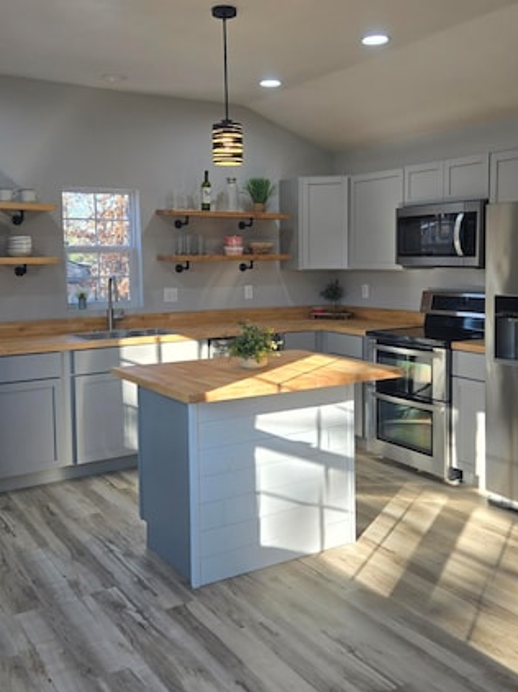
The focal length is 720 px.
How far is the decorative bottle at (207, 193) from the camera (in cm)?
554.7
